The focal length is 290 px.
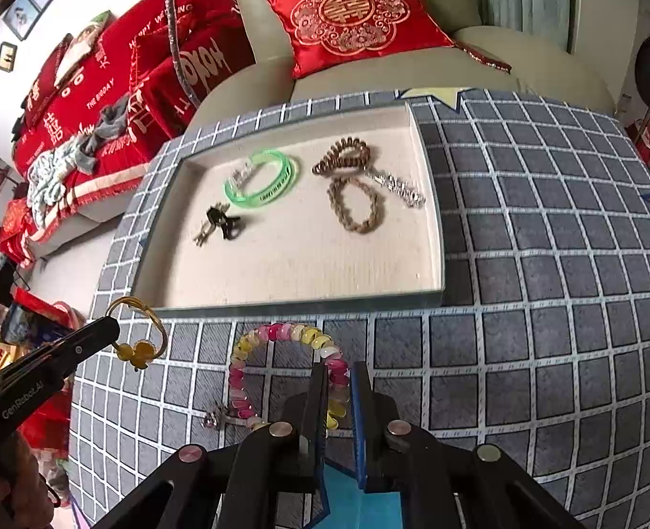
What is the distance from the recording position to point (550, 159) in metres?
0.224

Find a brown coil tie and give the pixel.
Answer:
(344, 155)

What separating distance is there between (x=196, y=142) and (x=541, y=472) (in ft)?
1.905

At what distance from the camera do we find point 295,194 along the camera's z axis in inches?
11.12

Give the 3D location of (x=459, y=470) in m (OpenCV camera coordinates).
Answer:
(0.033, 0.050, 0.054)

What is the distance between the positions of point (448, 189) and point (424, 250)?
0.068 metres

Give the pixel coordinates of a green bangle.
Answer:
(262, 177)

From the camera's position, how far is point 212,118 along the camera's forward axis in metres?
0.553

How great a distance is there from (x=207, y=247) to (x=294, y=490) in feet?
0.883

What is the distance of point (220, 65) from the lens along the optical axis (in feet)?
2.943

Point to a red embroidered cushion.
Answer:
(353,15)

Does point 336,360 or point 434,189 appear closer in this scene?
point 336,360

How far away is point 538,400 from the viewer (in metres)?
0.145

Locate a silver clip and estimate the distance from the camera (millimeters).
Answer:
(399, 187), 252 millimeters

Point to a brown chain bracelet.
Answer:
(356,206)

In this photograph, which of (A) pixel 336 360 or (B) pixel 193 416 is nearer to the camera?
(A) pixel 336 360

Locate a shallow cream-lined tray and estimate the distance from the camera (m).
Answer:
(297, 277), 0.240 m

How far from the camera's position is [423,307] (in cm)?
19.8

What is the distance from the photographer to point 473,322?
0.608 feet

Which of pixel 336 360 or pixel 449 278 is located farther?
pixel 449 278

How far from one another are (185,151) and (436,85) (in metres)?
0.461

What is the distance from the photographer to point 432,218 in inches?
8.62

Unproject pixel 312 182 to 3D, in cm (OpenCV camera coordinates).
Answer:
(-1.3, -8.1, 28.4)
